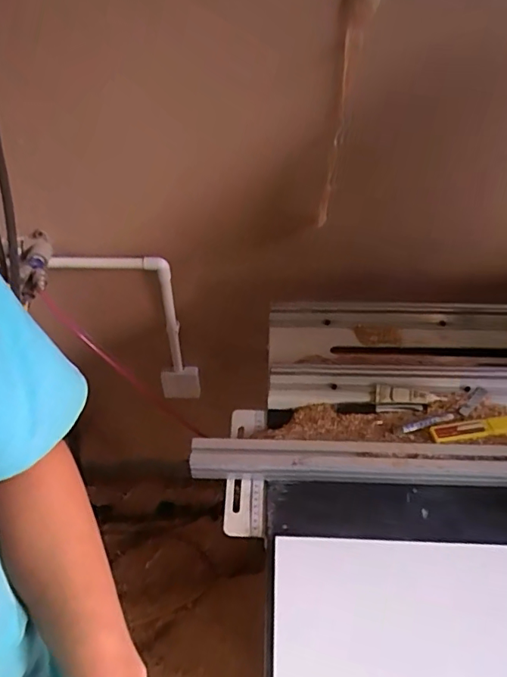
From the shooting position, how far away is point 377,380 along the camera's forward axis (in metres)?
0.78

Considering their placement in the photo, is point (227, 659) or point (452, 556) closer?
point (452, 556)

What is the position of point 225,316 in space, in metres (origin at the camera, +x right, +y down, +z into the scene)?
(-0.062, -0.047, 1.124)

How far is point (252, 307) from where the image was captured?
43.14 inches

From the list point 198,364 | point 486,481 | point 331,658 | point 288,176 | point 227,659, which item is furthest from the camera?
point 227,659

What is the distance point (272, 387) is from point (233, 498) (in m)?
0.18

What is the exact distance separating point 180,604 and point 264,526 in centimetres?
87.0

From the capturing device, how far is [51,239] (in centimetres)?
93.9

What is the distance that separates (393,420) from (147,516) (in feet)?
3.46

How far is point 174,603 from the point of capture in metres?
1.38

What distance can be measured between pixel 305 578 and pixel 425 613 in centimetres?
14.3

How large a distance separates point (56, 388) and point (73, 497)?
3.79 inches

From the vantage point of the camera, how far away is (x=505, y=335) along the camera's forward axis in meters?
0.88

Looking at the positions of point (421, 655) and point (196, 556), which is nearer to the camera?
point (421, 655)

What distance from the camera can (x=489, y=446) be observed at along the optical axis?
0.71 m

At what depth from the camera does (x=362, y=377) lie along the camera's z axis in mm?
788

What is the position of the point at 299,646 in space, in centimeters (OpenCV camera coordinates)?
(5.1, 34.4, 57.7)

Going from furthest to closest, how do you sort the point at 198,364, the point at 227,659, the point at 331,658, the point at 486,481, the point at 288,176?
the point at 227,659, the point at 198,364, the point at 288,176, the point at 486,481, the point at 331,658

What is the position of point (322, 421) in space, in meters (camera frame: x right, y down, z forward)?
(0.102, 0.123, 0.762)

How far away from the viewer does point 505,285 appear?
3.492 ft

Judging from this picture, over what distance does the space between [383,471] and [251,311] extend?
0.50 m

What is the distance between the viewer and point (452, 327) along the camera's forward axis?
88.3cm

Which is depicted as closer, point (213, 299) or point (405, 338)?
point (405, 338)
